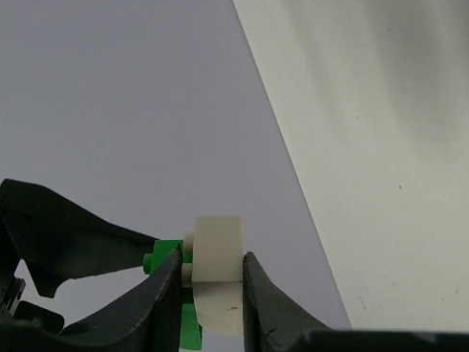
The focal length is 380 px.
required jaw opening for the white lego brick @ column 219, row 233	0.02 metres
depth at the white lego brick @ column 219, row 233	0.15 metres
